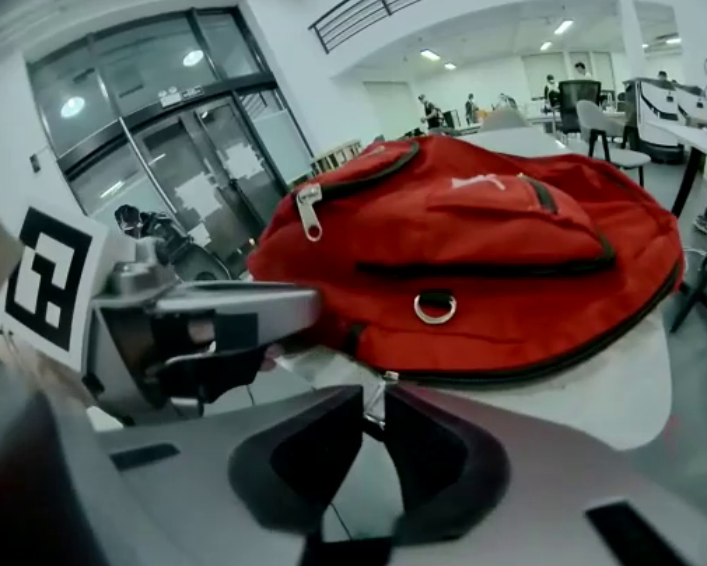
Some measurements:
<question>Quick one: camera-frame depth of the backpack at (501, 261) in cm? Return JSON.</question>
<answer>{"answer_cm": 13.0}</answer>
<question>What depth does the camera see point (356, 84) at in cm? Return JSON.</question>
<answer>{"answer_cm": 377.5}</answer>
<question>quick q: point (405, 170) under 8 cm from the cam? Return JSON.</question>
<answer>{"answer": false}</answer>
